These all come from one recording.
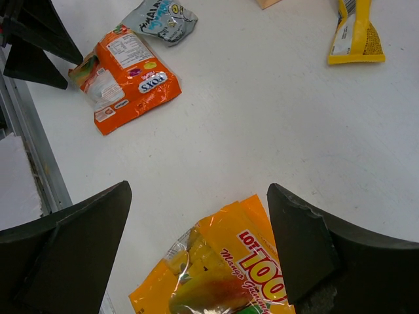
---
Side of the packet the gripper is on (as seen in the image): right
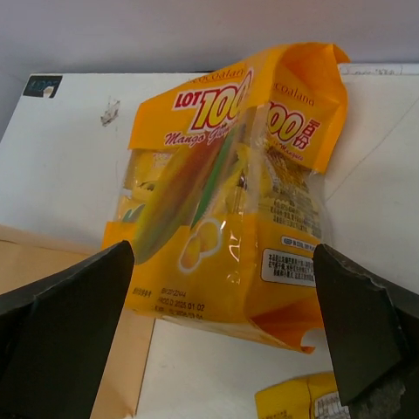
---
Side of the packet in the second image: right.
